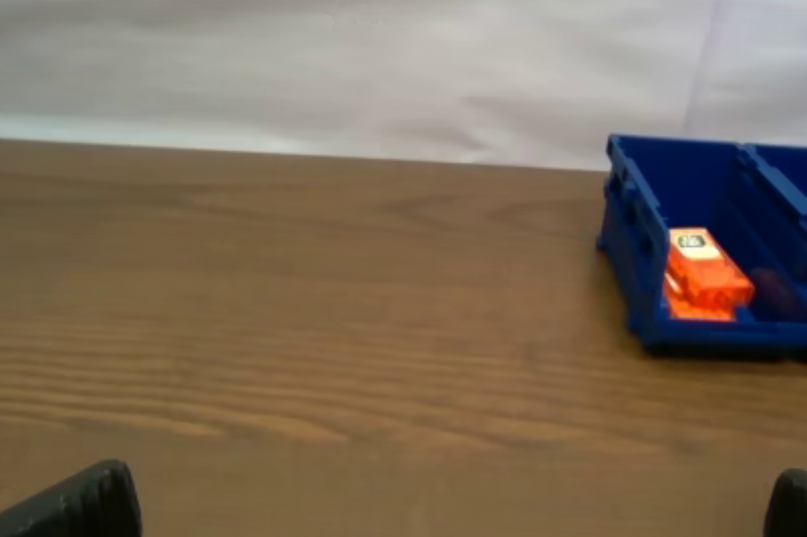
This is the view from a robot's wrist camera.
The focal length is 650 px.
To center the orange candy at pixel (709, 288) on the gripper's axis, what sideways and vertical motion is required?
right by 0.141 metres, then down by 0.107 metres

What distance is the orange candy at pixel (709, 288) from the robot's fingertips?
~0.327 metres

